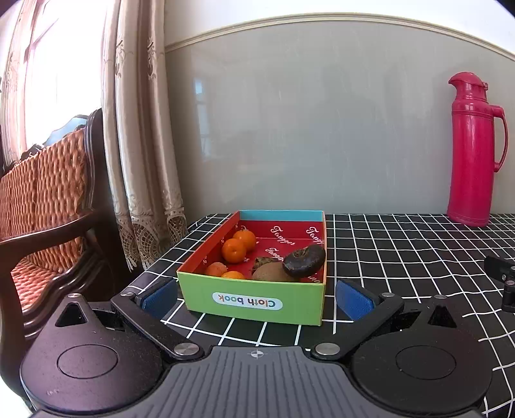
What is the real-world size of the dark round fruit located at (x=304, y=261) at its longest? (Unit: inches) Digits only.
1.9
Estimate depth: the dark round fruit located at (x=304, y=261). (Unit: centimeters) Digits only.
25.6
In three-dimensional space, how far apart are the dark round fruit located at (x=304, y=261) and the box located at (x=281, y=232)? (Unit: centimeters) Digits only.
20.5
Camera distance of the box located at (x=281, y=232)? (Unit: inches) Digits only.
18.1
